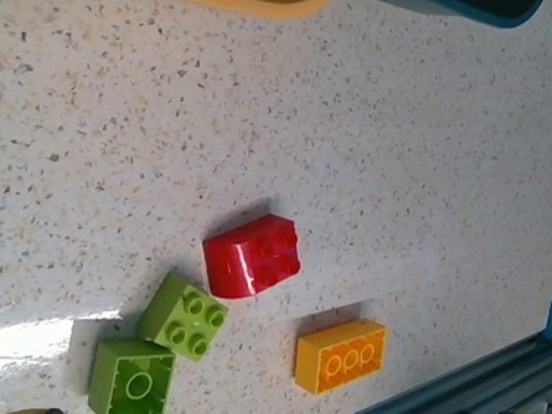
Can you tell how far the loose red brick at (251, 256) is from the camera (inches)? Format: JSON
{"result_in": 11.6}
Before I do anything, I need to know how wide the orange brick at (339, 354) is. [inches] Format: JSON
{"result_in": 1.5}
I'm wondering how far the loose red brick at (251, 256) is from the table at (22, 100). [inches] Format: JSON
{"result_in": 5.1}
